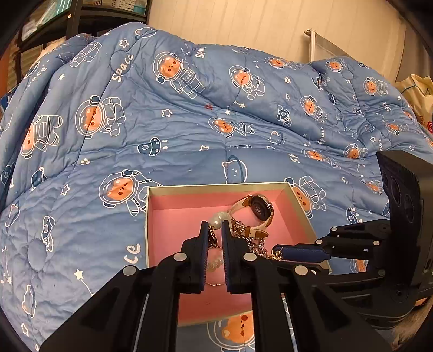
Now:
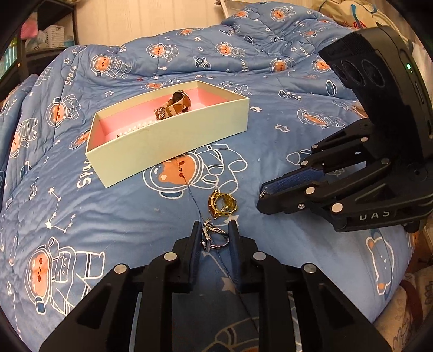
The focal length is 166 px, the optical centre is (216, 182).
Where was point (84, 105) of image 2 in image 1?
[130, 119]
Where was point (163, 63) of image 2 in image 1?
[242, 98]
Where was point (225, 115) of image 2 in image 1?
hidden
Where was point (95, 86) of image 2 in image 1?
[151, 93]
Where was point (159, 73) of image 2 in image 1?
[233, 108]
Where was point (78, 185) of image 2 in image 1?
hidden
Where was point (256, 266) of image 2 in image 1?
on the gripper
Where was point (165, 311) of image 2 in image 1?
on the gripper
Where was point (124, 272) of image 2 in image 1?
on the gripper
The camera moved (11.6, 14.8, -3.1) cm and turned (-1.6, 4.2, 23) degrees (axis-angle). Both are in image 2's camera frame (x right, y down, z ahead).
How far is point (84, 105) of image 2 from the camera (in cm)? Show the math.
Same point in image 1: (130, 119)
Lens distortion: too large to triangulate
Depth by eye: about 29.5 cm
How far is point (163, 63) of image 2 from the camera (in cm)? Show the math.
Same point in image 1: (242, 98)
Lens distortion: too large to triangulate
Depth by eye: about 40.2 cm
